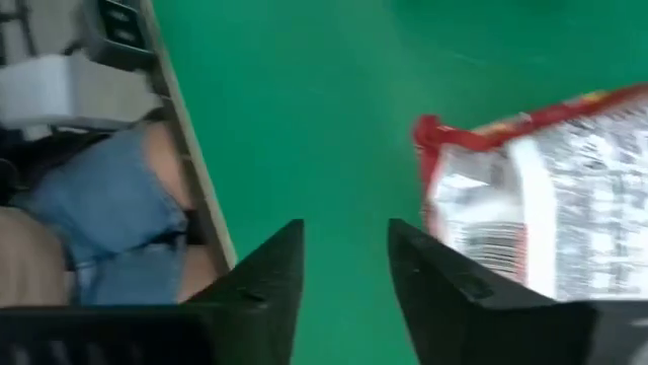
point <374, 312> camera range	8.5 in.
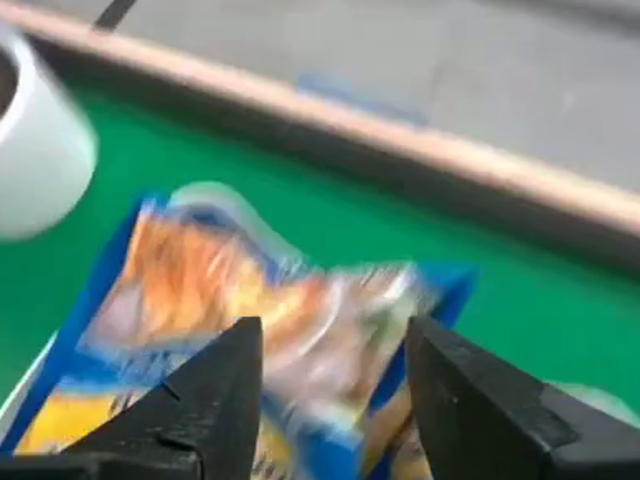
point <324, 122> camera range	12.2 in.
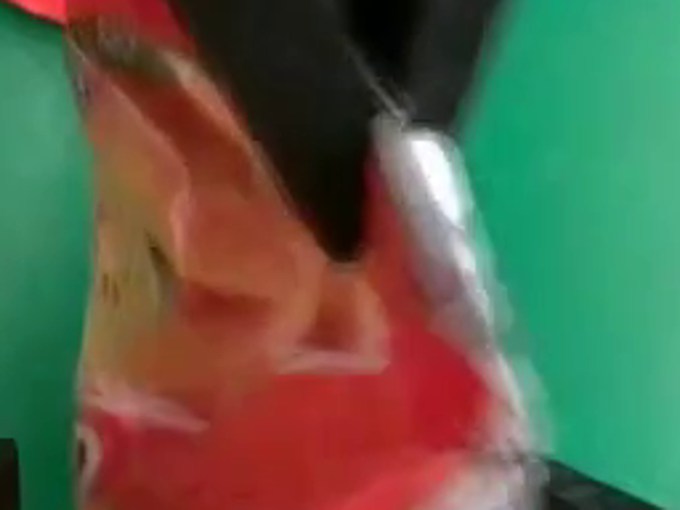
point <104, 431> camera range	4.5 in.
